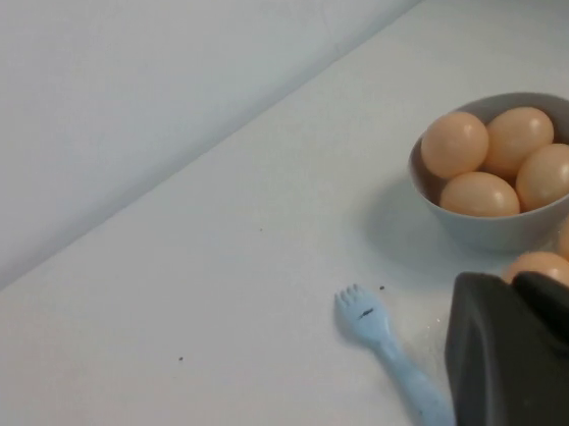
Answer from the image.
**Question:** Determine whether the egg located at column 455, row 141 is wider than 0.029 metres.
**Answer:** yes

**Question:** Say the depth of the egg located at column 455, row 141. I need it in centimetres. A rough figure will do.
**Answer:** 41 centimetres

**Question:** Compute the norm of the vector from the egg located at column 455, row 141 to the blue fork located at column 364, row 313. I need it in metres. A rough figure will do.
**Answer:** 0.13 metres

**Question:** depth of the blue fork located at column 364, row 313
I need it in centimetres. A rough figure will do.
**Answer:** 42 centimetres

